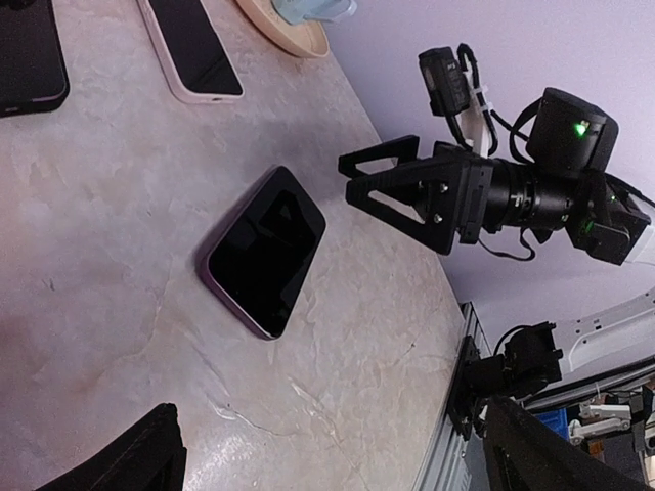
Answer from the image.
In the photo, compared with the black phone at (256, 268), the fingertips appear lower.
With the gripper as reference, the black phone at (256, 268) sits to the left.
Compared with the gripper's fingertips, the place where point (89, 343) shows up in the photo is higher.
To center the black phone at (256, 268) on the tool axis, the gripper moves 4.8 cm to the left and 2.9 cm down.
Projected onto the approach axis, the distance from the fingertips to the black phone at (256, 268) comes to 14.3 cm.
